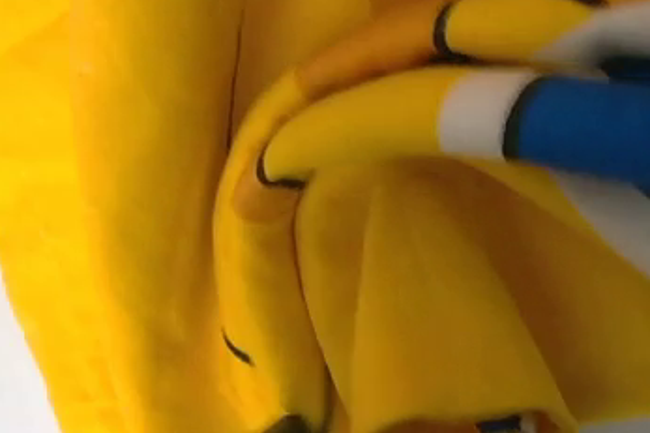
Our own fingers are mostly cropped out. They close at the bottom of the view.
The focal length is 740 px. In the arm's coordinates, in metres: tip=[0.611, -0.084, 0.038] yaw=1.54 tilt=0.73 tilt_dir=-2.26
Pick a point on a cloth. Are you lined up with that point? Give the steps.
Cloth: at (592, 143)
Where the gripper would land if lowered vertically: (410, 422)
Error right in the picture ≈ 0.039 m
Error up in the picture ≈ 0.064 m
Picture right, in the arm's axes = (cos(yaw), sin(yaw)) = (cos(1.54), sin(1.54)) = (0.031, 1.000)
Picture up, in the arm's axes = (-sin(yaw), cos(yaw)) = (-1.000, 0.031)
Move = error right × picture right + error up × picture up = 0.039 × (0.031, 1.000) + 0.064 × (-1.000, 0.031) = (-0.063, 0.041) m
Target = tip + move = (0.611, -0.084) + (-0.063, 0.041) = (0.548, -0.043) m
Distance to move = √((-0.063)² + 0.041²) = 0.075 m
Lined up (within 0.02 m)? 0.075 ≥ 0.02, so no
